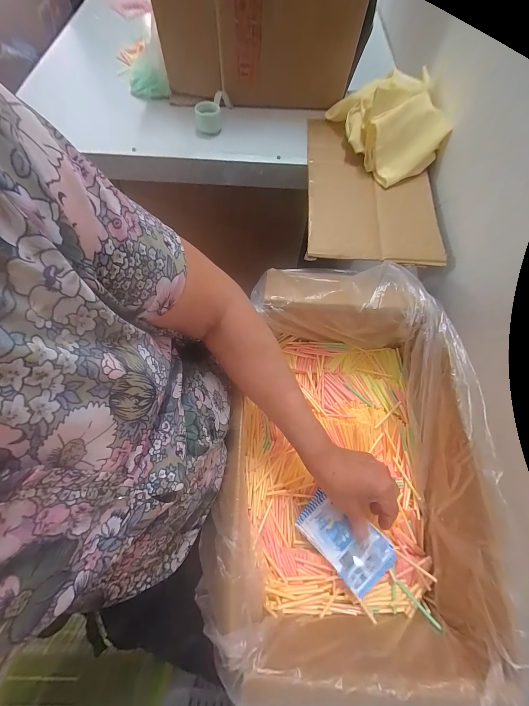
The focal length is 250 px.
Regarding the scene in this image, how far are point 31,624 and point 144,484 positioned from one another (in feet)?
0.307

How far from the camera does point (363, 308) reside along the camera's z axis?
0.360 m

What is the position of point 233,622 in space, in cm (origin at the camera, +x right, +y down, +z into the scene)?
(-2.9, 25.1, 23.7)

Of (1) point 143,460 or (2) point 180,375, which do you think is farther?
(2) point 180,375

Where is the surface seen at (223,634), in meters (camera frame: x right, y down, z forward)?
(-0.038, 0.258, 0.233)

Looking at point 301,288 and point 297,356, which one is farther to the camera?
point 297,356

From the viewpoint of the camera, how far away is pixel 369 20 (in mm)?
456

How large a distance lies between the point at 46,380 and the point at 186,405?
0.141 meters

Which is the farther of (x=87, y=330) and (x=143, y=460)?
(x=143, y=460)

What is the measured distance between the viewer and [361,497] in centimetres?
29.3

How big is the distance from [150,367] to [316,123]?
2.057ft

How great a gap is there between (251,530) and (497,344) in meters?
0.757

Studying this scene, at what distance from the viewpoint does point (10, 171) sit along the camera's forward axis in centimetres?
11.7

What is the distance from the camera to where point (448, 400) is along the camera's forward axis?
32.9cm

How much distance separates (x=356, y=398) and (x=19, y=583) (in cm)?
41.1

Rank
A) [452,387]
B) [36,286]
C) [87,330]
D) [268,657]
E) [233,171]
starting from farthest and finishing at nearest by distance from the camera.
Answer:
[233,171] > [452,387] > [268,657] > [87,330] > [36,286]

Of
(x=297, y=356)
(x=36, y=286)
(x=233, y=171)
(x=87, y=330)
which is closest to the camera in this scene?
(x=36, y=286)

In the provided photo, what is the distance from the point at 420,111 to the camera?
1.435ft

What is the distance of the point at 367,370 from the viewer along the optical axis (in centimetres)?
45.3

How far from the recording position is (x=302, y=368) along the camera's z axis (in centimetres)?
45.1

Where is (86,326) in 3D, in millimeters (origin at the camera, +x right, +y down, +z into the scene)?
(-112, -16, 160)

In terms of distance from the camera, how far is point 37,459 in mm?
147

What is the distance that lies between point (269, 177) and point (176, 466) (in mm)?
559
